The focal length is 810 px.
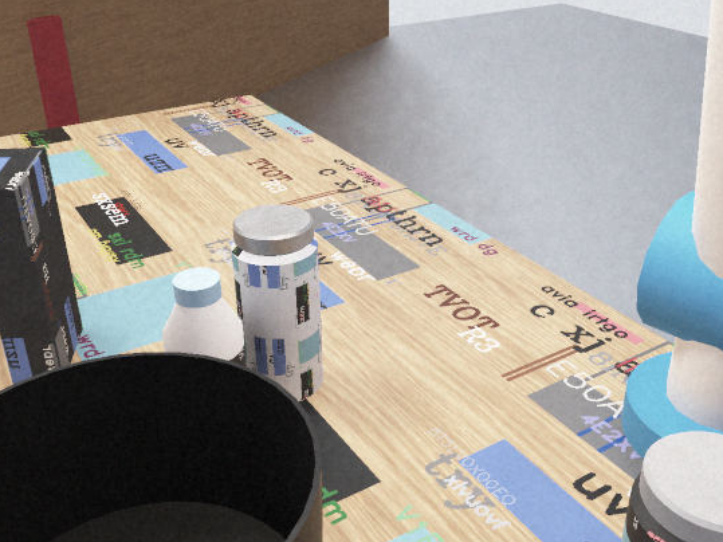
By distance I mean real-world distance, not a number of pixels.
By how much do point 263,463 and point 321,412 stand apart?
127 millimetres

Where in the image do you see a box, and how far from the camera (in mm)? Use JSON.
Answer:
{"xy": [24, 260], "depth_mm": 587}

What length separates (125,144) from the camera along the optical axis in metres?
1.117

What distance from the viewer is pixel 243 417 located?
0.476 m

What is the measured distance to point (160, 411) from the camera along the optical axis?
491 millimetres

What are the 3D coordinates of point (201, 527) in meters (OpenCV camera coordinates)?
(-0.098, 0.158, 0.504)

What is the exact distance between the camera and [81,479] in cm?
49.7

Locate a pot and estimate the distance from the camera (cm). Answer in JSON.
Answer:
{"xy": [98, 519], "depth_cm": 51.2}

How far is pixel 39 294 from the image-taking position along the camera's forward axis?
601 mm

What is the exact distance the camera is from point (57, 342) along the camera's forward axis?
0.631m

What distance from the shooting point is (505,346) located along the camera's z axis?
2.223 ft

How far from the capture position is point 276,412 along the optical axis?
452 millimetres

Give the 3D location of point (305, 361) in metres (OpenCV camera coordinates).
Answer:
(-0.041, 0.066, 0.596)
